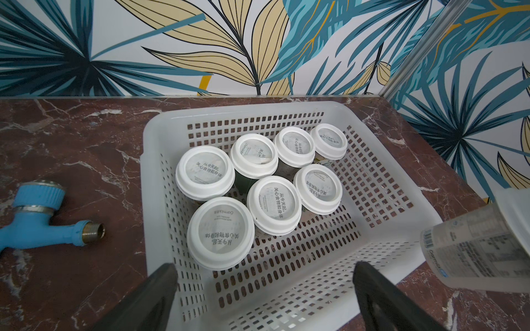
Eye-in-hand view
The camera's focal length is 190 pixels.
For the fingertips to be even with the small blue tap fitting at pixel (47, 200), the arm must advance 12 centimeters.
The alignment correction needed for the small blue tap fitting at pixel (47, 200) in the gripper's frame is 26 centimeters to the left and 5 centimeters down.
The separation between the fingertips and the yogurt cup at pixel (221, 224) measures 12 centimeters.
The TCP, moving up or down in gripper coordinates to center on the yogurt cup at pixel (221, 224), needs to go 6 centimeters down.
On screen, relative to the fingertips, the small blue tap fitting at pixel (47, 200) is higher.
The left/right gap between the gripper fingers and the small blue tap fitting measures 26 centimeters to the left.
